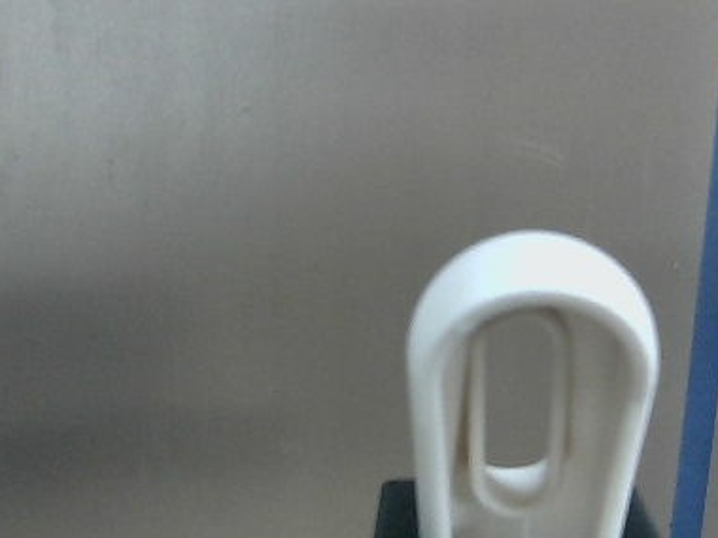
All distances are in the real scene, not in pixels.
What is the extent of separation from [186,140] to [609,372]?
0.165 m

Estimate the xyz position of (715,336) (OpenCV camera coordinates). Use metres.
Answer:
(0.106, 0.020, 0.252)

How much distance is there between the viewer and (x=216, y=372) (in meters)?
0.276

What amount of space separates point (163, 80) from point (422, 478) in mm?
169

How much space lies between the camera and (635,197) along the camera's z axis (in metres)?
0.249

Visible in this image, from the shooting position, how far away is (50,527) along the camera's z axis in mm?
289

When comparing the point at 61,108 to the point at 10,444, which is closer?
the point at 61,108

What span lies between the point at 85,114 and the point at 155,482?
11.6 centimetres

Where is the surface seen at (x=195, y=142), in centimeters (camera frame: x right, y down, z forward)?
(-4.7, -3.6, 26.2)

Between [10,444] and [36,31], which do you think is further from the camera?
[10,444]

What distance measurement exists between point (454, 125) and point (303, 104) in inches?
1.72

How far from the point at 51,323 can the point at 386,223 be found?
0.107m

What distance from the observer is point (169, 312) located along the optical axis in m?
0.273

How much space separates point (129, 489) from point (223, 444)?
3.5 cm

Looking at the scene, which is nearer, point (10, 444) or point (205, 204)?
point (205, 204)

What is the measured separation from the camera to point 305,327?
0.886 feet

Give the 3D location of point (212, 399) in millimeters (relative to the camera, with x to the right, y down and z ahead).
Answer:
(-46, 41, 279)

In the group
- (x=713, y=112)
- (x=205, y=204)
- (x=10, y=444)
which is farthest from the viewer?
(x=10, y=444)

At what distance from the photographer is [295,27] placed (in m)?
0.254

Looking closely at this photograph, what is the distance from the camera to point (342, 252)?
0.862 ft

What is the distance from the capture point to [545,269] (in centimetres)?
12.4

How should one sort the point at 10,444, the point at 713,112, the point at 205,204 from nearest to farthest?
1. the point at 713,112
2. the point at 205,204
3. the point at 10,444

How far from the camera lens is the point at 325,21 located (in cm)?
25.3
